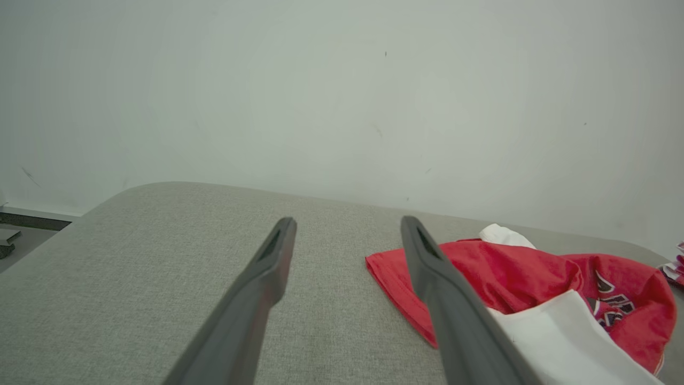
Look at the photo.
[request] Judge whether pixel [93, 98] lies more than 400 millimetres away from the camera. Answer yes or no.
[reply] Yes.
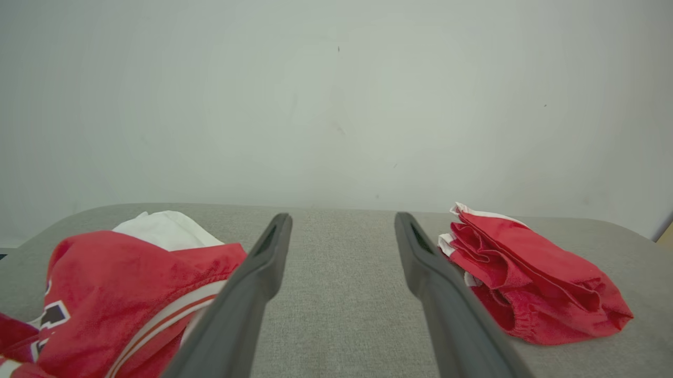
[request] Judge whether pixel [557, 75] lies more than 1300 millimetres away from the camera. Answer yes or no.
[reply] No.
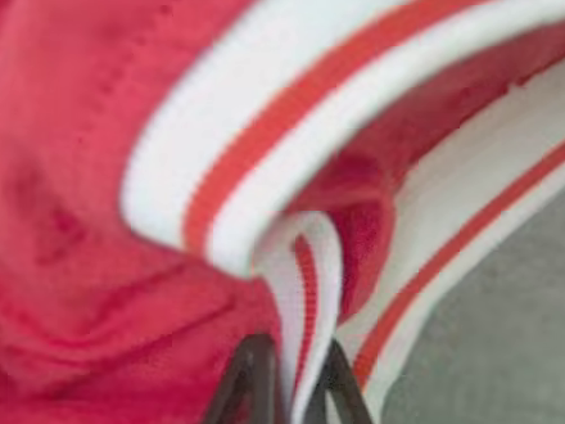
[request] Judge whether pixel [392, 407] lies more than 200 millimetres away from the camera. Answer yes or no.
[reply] No.
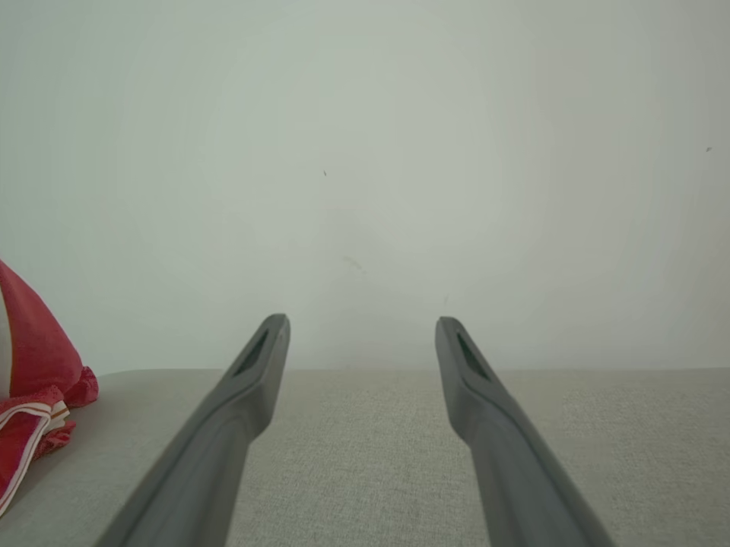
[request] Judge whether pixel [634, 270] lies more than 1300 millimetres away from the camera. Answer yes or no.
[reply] No.
